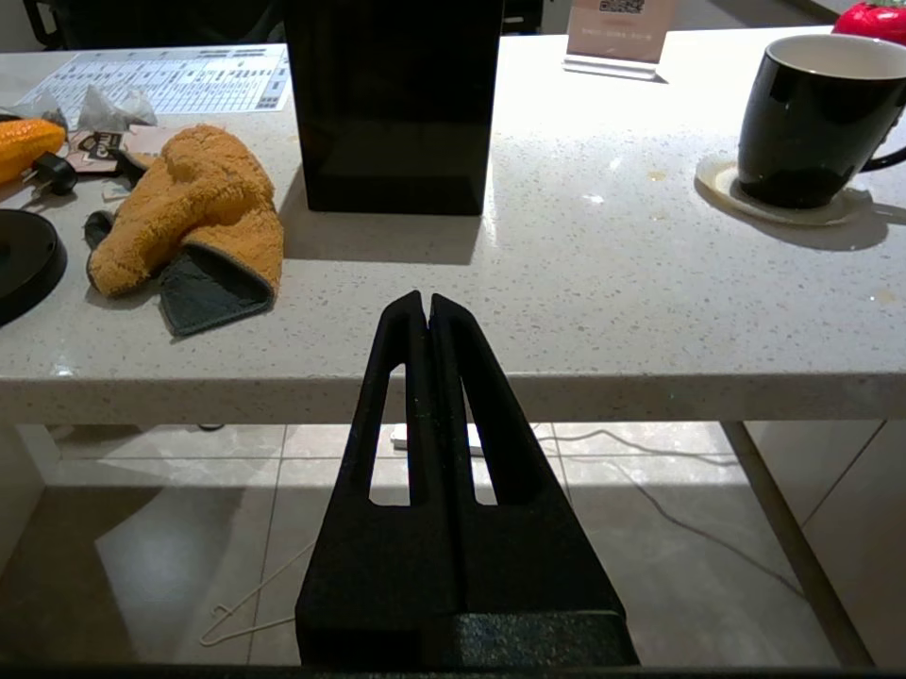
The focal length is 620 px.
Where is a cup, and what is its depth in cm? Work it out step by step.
Location: (824, 120)
Endpoints: (802, 208), (851, 37)
Size in the image = sqrt((851 - 802)**2 + (208 - 37)**2) = 178 px
True size ~ 12.0 cm
Distance from the camera = focal length * true size / size in the image = 620 * 12.0 / 178 = 41.8 cm
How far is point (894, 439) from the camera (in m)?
0.890
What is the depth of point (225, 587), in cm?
111.6
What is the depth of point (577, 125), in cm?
55.0
